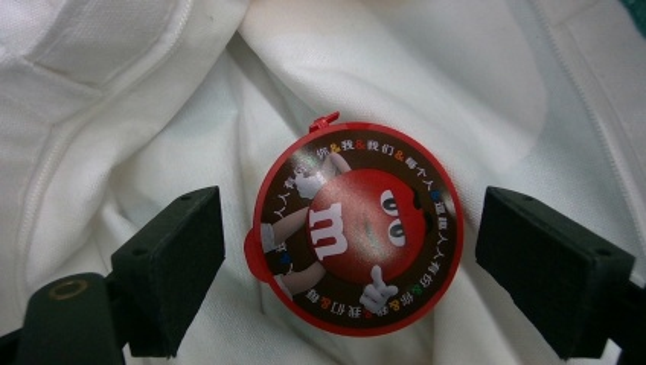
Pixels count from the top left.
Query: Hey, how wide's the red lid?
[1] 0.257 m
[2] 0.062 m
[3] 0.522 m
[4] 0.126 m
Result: 2
